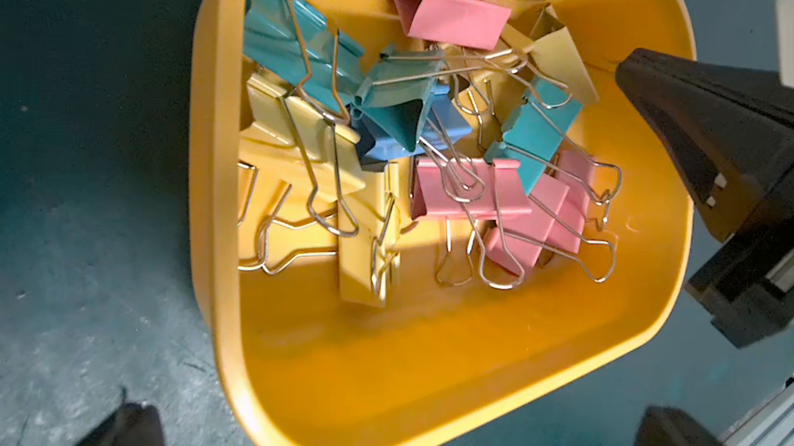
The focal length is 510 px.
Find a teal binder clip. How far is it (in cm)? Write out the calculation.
Pixel: (289, 40)
Opposite edges: (276, 75), (323, 15)
Size in the image = sqrt((323 - 276)^2 + (75 - 15)^2) = 76 px
Real size ≈ 2.8 cm
Depth = focal length * real size / size in the image = 510 * 2.8 / 76 = 18.8 cm
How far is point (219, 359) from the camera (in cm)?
11.6
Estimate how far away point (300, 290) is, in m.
0.19
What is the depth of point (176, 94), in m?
0.17
